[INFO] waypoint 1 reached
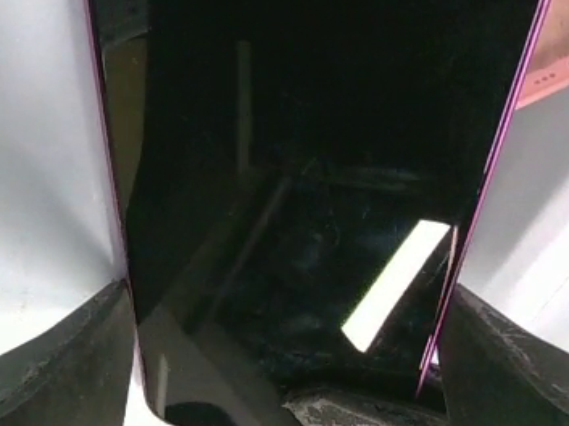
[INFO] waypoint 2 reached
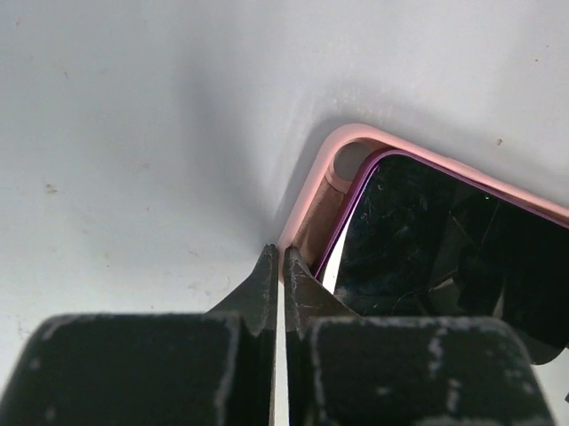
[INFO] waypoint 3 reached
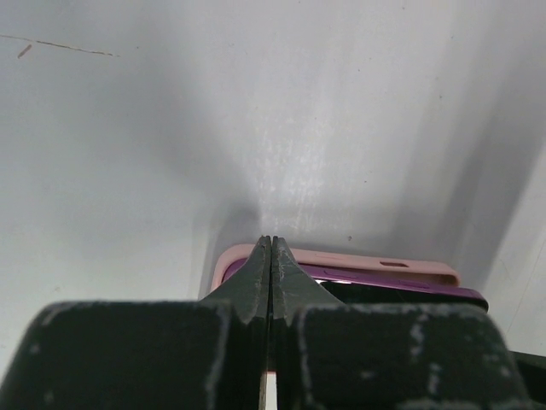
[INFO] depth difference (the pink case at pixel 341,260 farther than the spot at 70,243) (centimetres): 3.6
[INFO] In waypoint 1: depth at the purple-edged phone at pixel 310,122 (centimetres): 11.6
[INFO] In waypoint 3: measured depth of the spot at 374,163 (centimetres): 17.3
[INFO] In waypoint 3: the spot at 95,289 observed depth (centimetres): 15.5
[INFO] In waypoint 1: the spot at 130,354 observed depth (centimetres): 13.5
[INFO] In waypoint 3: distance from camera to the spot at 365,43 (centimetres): 15.0
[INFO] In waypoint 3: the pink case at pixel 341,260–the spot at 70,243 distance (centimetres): 13.1
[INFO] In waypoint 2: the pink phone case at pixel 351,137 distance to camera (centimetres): 12.9
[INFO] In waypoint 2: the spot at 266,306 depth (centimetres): 8.7
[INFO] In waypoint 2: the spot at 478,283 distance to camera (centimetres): 15.5
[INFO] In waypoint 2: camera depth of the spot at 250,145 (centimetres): 13.2
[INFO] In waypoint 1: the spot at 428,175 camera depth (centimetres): 12.1
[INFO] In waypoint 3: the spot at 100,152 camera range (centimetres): 13.5
